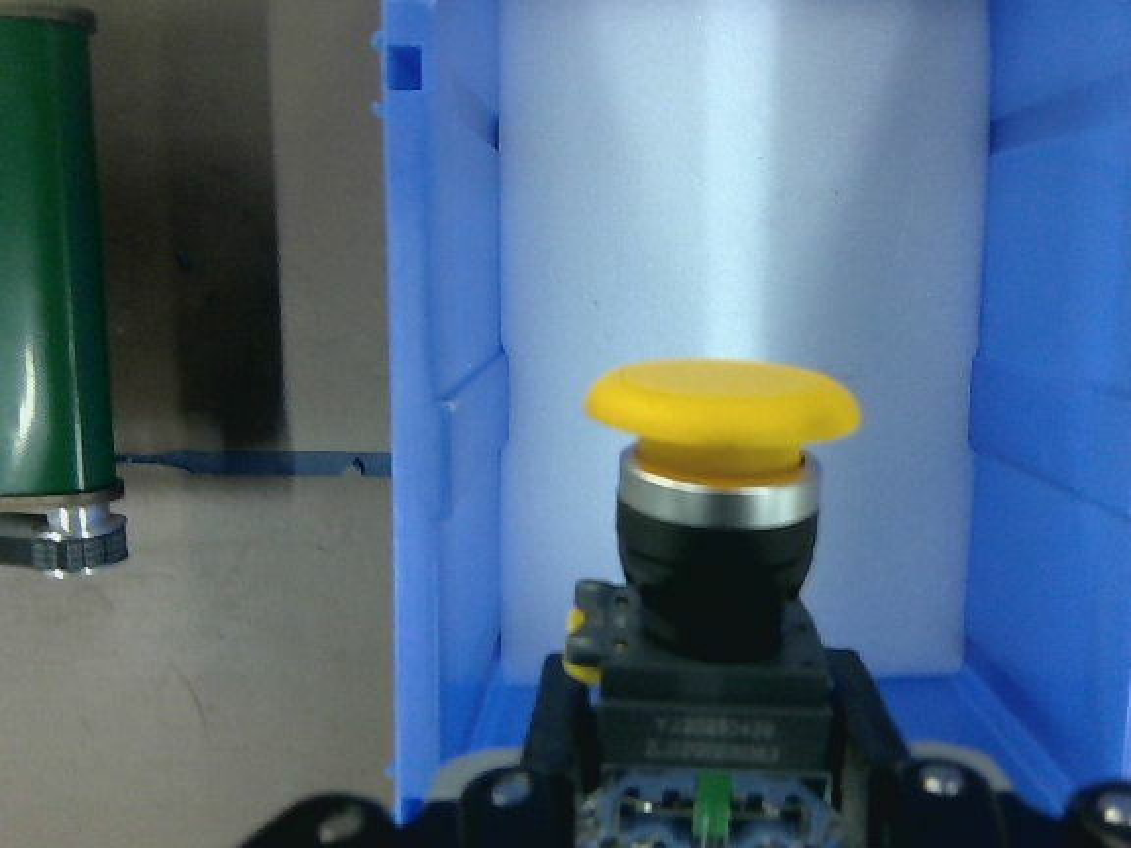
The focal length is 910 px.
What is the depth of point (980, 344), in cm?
33.2
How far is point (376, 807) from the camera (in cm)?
10.5
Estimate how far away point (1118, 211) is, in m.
0.249
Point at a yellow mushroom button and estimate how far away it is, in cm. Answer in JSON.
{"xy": [709, 421], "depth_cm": 13.7}
